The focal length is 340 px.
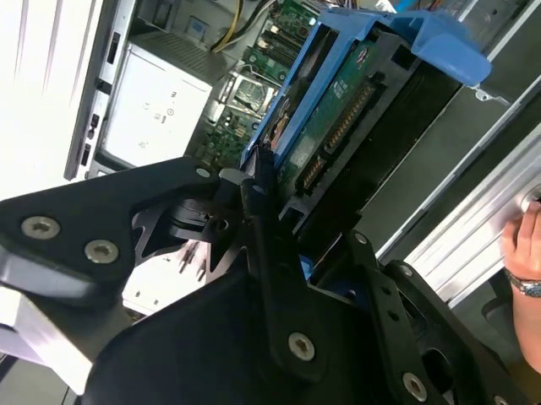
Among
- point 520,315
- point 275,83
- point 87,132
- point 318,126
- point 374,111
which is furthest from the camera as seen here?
point 520,315

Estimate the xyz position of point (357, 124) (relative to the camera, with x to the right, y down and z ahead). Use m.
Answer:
(0.029, -0.025, 0.108)

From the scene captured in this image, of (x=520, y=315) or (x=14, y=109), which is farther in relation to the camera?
(x=520, y=315)

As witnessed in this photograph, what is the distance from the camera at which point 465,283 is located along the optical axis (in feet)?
1.968

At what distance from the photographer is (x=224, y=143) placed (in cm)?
47.7

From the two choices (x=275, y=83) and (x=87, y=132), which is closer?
(x=87, y=132)

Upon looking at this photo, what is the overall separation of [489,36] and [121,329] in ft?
1.624

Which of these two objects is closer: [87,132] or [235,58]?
[87,132]

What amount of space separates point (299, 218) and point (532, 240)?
19.54 inches

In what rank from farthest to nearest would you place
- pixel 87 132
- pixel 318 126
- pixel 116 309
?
pixel 87 132, pixel 318 126, pixel 116 309

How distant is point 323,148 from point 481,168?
0.843ft

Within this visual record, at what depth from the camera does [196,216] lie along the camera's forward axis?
0.115 meters

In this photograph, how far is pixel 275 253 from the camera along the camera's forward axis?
8.5 cm

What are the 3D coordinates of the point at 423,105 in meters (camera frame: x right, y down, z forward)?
(0.048, -0.029, 0.102)

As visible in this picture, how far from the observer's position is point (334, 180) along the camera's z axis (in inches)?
4.62

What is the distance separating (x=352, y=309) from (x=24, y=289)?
0.074 metres

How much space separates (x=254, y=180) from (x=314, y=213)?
0.025 meters

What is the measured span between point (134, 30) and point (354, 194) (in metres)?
0.270

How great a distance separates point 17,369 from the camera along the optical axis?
1.287m

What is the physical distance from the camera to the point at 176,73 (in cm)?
29.6

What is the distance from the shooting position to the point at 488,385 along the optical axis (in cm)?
7.9

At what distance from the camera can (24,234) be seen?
0.205 feet

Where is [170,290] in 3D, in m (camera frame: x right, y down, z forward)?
(-0.197, 0.179, 0.668)
